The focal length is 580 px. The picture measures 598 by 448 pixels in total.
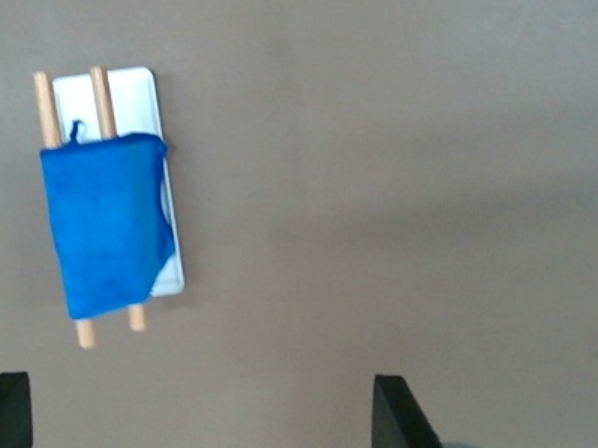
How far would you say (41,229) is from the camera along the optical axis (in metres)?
0.608

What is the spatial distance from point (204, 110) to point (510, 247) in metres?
0.357

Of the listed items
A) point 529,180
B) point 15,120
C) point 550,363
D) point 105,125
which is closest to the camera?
point 105,125

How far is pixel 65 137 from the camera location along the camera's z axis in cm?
58.5

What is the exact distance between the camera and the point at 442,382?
0.674 metres

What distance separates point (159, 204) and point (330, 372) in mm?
270

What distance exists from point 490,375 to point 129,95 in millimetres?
498

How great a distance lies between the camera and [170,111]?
59.3 cm

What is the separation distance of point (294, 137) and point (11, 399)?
0.495m

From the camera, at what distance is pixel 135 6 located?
0.569 meters

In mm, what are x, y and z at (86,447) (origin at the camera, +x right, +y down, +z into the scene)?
(-246, 258, 662)

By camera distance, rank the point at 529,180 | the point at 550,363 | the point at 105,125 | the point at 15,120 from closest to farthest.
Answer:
the point at 105,125 → the point at 15,120 → the point at 529,180 → the point at 550,363

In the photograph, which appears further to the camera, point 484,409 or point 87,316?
point 484,409

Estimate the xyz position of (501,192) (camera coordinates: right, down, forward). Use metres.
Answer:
(0.211, -0.034, 0.634)

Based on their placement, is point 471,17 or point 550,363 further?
point 550,363

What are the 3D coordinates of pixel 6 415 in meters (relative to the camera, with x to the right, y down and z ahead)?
(-0.069, 0.046, 0.134)

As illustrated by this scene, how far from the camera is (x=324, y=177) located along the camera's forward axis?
0.618 meters

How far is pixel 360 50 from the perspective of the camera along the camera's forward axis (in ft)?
1.948

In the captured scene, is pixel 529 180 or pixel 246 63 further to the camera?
pixel 529 180

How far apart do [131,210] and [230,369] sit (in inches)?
9.44

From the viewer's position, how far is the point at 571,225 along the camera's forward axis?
2.123 feet

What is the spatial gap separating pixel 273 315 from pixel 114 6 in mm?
368

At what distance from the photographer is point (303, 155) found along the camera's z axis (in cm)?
61.2
